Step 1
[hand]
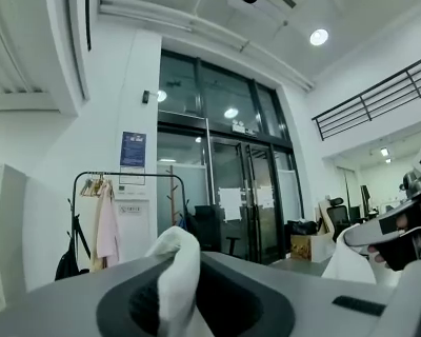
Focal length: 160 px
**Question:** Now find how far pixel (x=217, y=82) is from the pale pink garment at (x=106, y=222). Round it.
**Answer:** approximately 3.9 meters

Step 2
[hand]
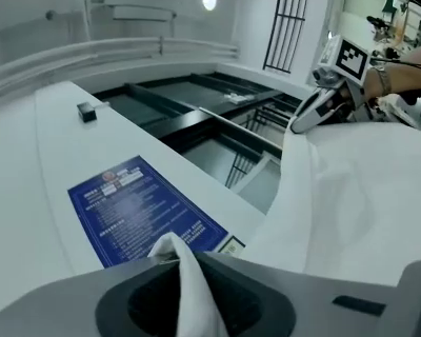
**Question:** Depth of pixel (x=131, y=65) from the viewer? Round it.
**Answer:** approximately 2.5 meters

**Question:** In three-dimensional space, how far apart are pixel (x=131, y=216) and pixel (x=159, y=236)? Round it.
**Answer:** approximately 0.1 meters

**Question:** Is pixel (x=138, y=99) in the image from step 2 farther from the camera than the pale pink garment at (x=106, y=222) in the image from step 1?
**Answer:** yep

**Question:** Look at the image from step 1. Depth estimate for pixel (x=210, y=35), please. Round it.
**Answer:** approximately 3.1 meters

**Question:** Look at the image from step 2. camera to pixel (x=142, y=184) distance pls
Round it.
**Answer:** approximately 0.5 meters

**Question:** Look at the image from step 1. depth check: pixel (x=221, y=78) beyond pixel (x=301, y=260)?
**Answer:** yep

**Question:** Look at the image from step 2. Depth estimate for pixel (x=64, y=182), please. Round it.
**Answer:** approximately 0.4 meters

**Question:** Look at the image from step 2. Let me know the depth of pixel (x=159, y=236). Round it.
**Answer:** approximately 0.4 meters

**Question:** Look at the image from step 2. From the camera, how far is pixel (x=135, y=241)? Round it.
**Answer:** approximately 0.4 meters

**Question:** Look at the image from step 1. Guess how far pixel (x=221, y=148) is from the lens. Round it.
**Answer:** approximately 3.1 meters

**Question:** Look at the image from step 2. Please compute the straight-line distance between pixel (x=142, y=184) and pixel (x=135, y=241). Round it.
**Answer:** approximately 0.2 meters

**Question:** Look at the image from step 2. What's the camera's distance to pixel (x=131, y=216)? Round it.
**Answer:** approximately 0.4 meters

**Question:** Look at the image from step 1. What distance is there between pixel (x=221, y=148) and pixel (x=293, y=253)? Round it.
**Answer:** approximately 2.8 meters

